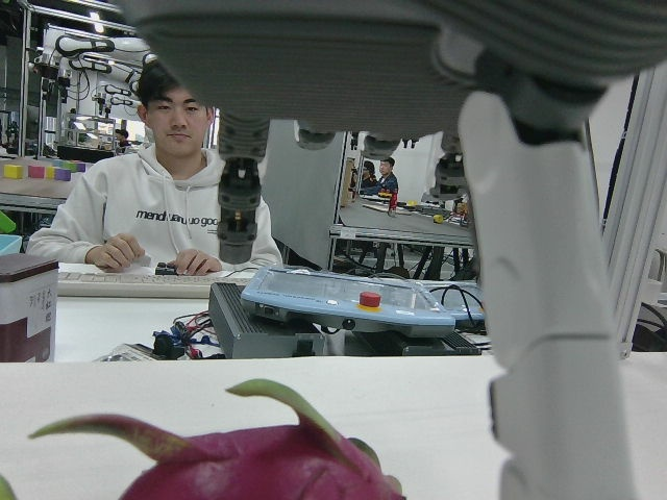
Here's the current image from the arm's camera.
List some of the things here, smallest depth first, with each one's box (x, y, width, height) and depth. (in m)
- pink dragon fruit: [31, 379, 373, 121]; 0.175 m
- red button: [360, 292, 21, 15]; 0.658 m
- blue control panel: [241, 267, 214, 71]; 0.675 m
- white keyboard: [57, 272, 194, 27]; 0.837 m

